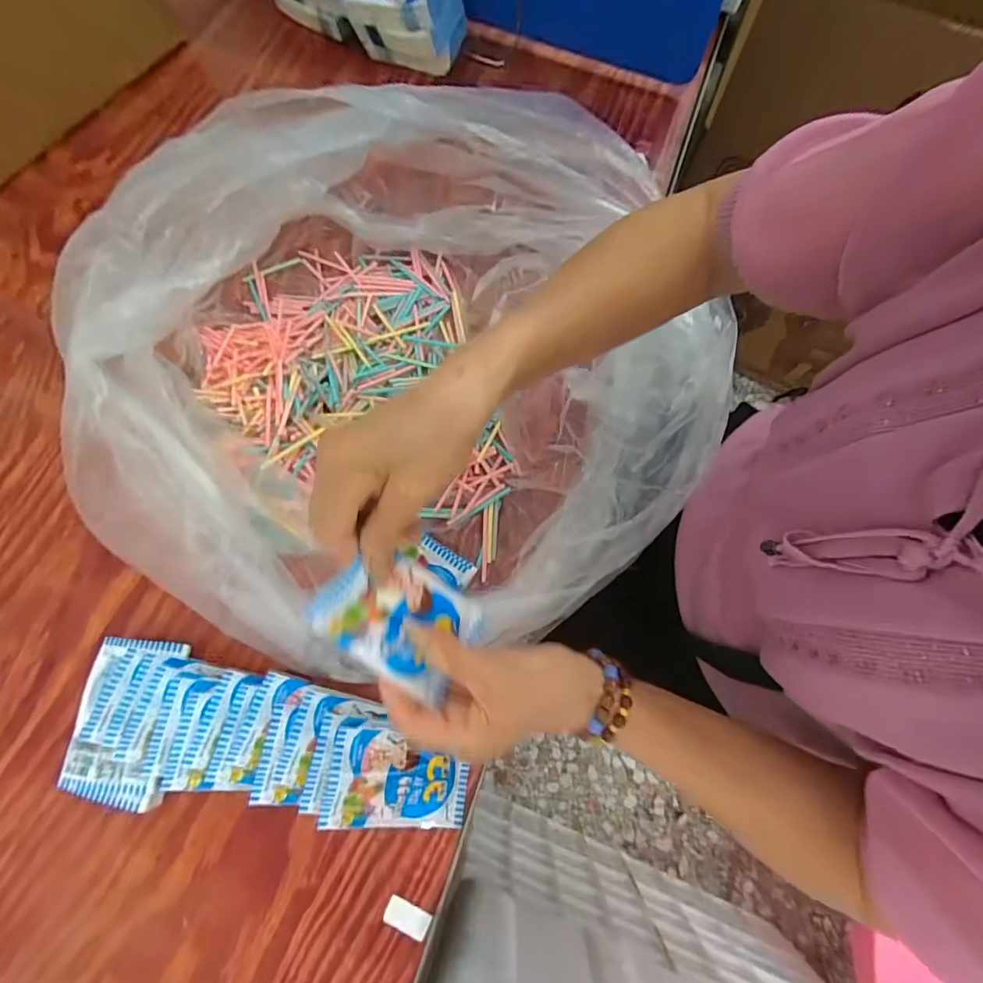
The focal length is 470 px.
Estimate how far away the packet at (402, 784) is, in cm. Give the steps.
Opposite edges: (331, 773), (469, 773)
Physical size ≈ 10.0 cm
Size in the image = 469 − 331 = 138 px
Distance from the camera = focal length × physical size / size in the image = 470 × 10.0 / 138 = 34.1 cm
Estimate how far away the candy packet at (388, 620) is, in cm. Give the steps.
Opposite edges: (314, 595), (447, 692)
Physical size ≈ 9.7 cm
Size in the image = √((447 − 314)² + (692 − 595)²) = 165 px
Distance from the camera = focal length × physical size / size in the image = 470 × 9.7 / 165 = 27.6 cm
